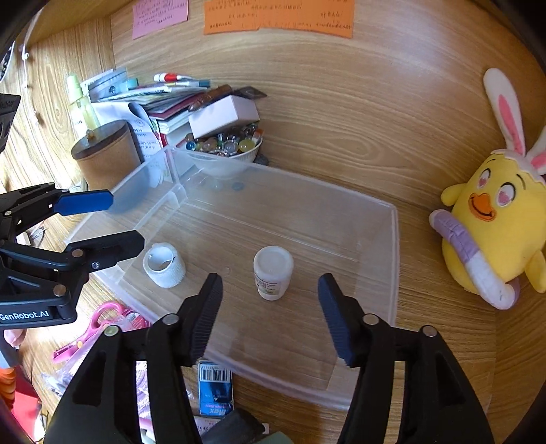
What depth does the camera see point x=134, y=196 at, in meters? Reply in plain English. The range from the camera to point x=134, y=196 is 0.192 m.
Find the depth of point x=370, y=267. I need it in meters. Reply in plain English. Along the camera's viewing axis, point x=370, y=267 is 0.170 m out.
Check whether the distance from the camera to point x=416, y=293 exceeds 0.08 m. Yes.
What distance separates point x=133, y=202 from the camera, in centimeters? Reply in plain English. From the viewpoint of this photo, point x=133, y=202 is 19.4 cm away.
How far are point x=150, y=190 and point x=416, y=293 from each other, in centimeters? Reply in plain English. The vector from point x=150, y=190 to point x=416, y=293 has a length of 32.2 cm.
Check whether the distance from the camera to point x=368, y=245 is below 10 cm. No.
